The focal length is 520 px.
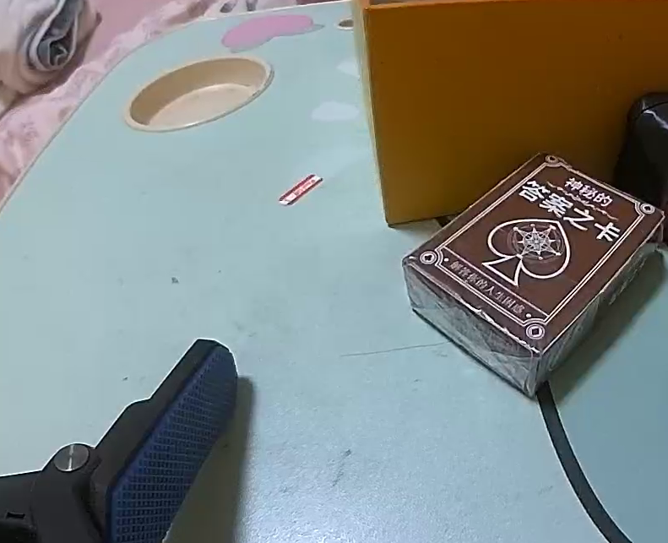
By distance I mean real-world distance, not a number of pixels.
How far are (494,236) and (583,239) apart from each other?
0.021 m

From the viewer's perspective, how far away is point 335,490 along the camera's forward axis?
0.333ft

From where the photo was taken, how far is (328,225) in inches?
6.17

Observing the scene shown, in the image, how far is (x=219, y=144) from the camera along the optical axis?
7.87 inches

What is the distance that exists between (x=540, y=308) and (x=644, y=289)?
44mm

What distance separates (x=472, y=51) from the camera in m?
0.113

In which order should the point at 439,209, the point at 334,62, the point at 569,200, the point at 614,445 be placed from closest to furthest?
the point at 614,445
the point at 569,200
the point at 439,209
the point at 334,62

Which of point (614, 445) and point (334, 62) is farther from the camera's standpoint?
point (334, 62)

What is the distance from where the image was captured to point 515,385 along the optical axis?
10.8 centimetres

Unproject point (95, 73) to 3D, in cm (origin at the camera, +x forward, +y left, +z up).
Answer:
(48.5, 26.3, 19.3)

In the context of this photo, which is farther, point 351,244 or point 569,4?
point 351,244

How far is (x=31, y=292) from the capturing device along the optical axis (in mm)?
157

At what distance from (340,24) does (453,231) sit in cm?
20.8

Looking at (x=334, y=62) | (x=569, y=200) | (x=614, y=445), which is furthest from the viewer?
(x=334, y=62)

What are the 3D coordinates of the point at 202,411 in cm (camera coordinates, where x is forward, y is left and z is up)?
(10.3, 2.8, -2.9)

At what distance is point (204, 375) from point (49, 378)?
0.062 metres

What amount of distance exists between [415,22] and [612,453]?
0.345 ft

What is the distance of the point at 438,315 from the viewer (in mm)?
117

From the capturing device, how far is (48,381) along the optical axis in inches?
5.18

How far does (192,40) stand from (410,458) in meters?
0.283

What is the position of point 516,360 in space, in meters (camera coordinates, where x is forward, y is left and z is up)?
(0.102, -0.037, -0.019)

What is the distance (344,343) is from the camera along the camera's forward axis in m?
0.127

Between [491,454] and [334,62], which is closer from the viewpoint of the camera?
[491,454]
